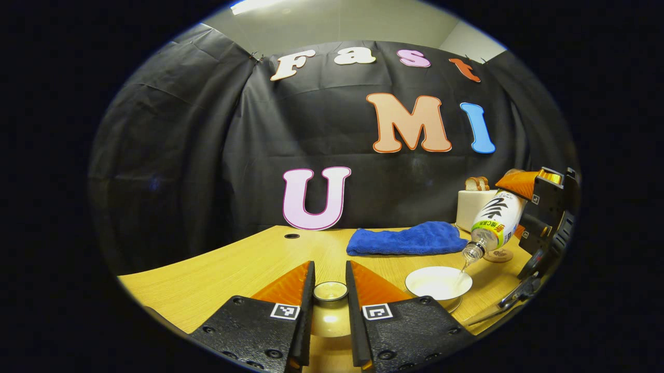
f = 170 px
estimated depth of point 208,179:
0.598 m
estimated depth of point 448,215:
0.586 m
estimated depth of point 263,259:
0.347 m
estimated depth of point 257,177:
0.717 m
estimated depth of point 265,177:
0.715 m
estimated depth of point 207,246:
0.556 m
